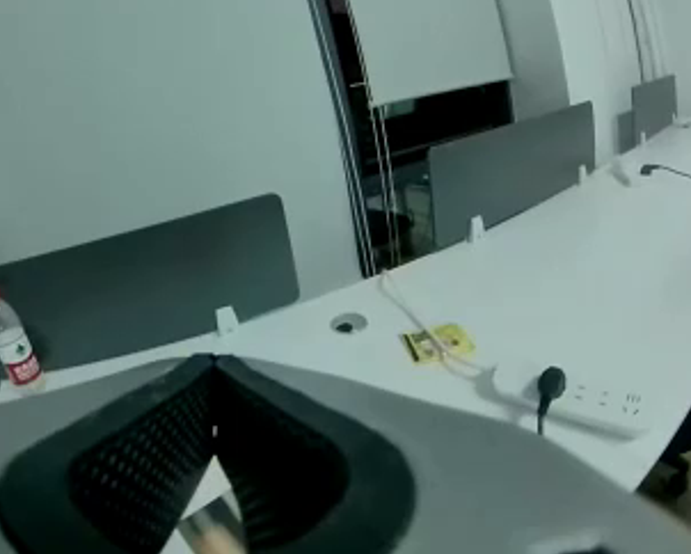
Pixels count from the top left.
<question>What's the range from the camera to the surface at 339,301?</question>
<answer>Roughly 74.2 cm</answer>
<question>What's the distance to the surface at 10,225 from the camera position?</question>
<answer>Roughly 51.5 cm</answer>
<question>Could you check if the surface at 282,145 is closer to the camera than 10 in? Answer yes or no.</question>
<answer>No</answer>
